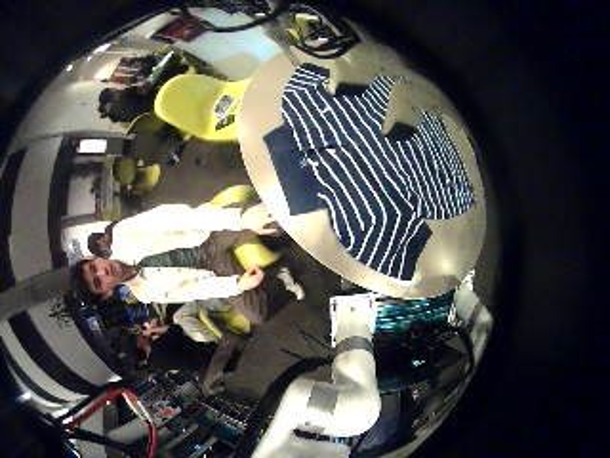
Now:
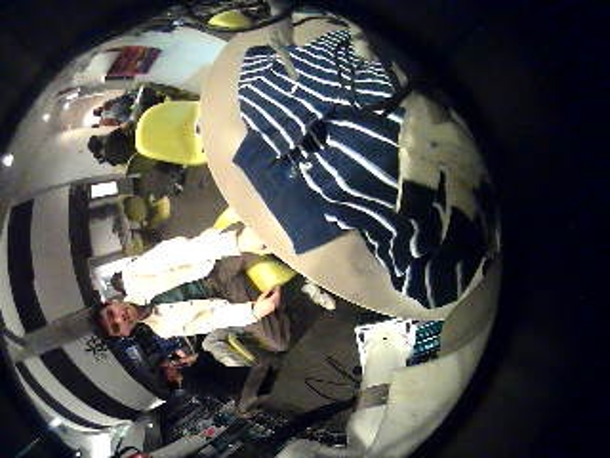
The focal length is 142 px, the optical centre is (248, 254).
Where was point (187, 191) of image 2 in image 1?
[182, 163]
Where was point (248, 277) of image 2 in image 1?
[235, 255]
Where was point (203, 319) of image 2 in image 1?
[186, 288]
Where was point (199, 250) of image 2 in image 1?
[199, 219]
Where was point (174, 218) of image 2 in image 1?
[160, 187]
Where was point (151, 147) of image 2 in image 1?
[169, 112]
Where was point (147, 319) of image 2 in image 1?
[130, 281]
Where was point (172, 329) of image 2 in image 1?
[153, 294]
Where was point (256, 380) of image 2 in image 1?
[222, 358]
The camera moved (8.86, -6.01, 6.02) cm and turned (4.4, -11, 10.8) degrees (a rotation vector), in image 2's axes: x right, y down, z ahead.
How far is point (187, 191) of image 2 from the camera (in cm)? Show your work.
Same point in image 1: (182, 163)
Lens distortion: too large to triangulate
Estimated depth ≈ 184.5 cm
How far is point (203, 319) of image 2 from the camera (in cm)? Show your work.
Same point in image 1: (186, 288)
Lens distortion: small
Corrected for the turn = (186, 288) rotated by (-4.4, 11, -10.8) degrees = (223, 306)
Disparity in x = 223 − 203 = 20 px
Pixels from centre = 223 − 248 = -25 px
Depth = (focal length × move right − pixels from centre × move ahead) / disparity = (142 × 8.86 − (-25) × 6.02) / 20 = (1258.12 − (-150.5)) / 20 = 1408.62 / 20 = 70.4 cm
